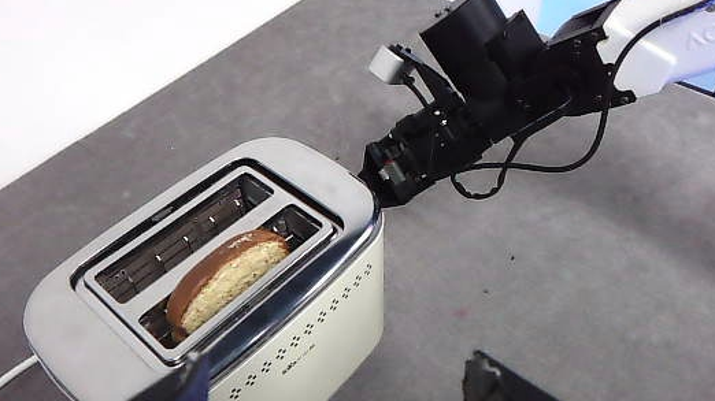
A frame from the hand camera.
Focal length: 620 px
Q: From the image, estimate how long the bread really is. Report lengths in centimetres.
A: 9.3cm
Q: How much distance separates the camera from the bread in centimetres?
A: 42.2cm
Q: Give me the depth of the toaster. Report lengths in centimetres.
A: 41.6cm
